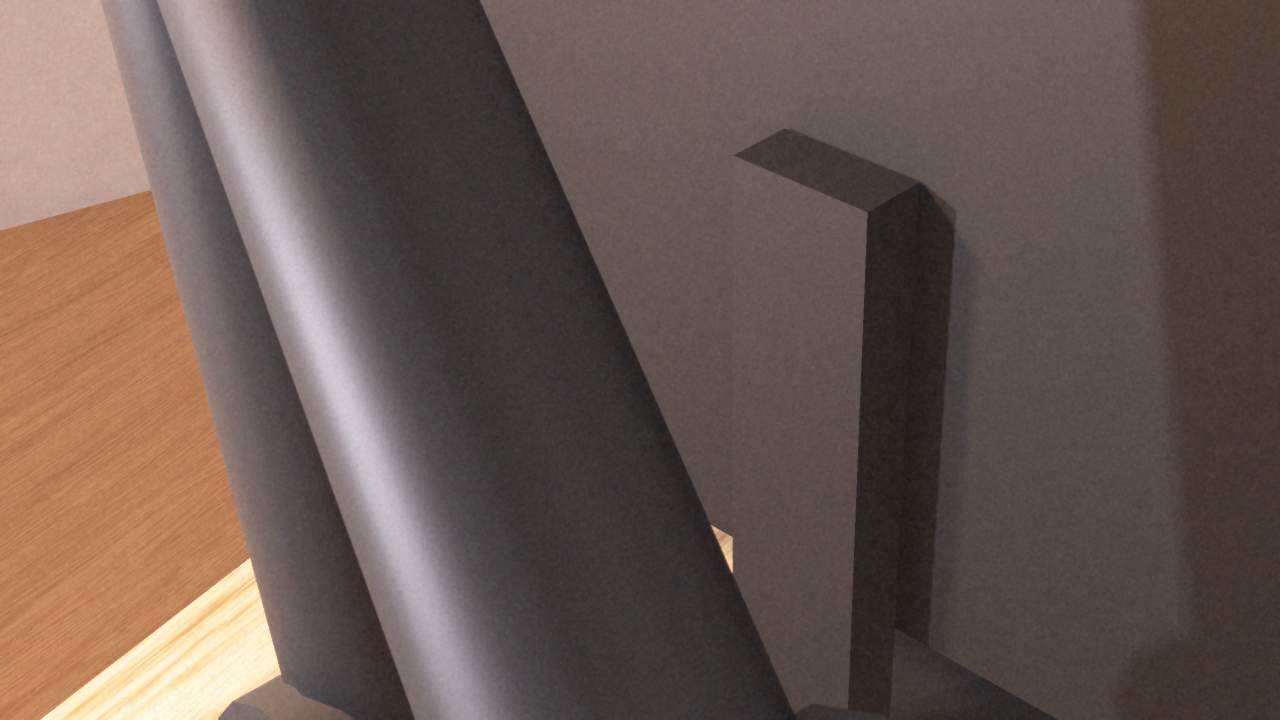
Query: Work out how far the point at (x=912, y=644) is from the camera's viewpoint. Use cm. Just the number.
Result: 91.3
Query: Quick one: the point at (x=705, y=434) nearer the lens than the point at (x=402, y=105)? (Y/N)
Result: N
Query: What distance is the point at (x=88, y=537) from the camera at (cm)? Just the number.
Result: 238.5
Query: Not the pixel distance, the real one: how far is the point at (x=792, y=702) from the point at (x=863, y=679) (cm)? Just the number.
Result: 3.4
